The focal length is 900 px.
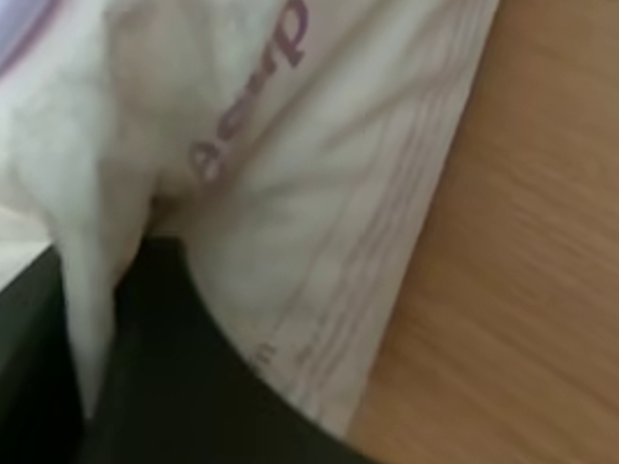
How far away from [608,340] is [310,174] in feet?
0.203

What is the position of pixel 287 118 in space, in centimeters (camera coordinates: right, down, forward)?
(-0.4, -1.8, 13.8)

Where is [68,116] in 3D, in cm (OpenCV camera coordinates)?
(-2.9, -1.4, 10.7)

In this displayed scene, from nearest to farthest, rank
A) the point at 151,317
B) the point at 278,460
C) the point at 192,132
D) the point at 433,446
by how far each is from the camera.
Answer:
the point at 278,460 → the point at 151,317 → the point at 192,132 → the point at 433,446

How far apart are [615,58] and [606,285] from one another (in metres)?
0.044

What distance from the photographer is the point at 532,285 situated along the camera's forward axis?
17.1 cm

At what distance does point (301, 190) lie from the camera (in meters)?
0.142

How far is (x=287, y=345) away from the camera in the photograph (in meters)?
0.142

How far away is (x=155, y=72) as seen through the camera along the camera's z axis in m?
0.116

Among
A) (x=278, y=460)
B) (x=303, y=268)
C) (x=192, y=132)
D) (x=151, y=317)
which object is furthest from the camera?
(x=303, y=268)

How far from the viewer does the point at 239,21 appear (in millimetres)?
122

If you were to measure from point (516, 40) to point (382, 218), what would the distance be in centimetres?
5.4

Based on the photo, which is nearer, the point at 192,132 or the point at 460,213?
the point at 192,132

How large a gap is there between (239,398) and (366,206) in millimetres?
75

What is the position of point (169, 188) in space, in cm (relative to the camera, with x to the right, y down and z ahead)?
(-1.9, -0.6, 12.3)

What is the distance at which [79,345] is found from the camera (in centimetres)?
10.5

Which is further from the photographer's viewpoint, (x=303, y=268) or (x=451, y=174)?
(x=451, y=174)

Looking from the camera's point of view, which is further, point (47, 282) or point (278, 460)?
point (47, 282)

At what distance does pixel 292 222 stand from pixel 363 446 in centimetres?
5.4

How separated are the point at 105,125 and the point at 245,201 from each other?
0.032 meters

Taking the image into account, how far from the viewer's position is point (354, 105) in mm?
146

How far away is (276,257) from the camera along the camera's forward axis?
140 millimetres

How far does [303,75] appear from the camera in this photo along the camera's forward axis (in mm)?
135
